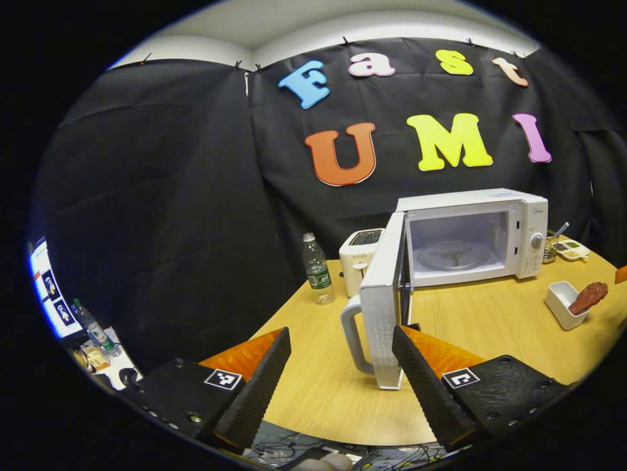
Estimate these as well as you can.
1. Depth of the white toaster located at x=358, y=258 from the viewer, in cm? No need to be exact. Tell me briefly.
Close to 48 cm.
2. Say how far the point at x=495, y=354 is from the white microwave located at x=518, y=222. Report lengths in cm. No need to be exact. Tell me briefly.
About 34 cm.
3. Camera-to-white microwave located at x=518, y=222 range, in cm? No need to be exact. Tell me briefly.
I'd say 31 cm.
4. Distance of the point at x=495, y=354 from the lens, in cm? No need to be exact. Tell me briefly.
Maybe 19 cm.
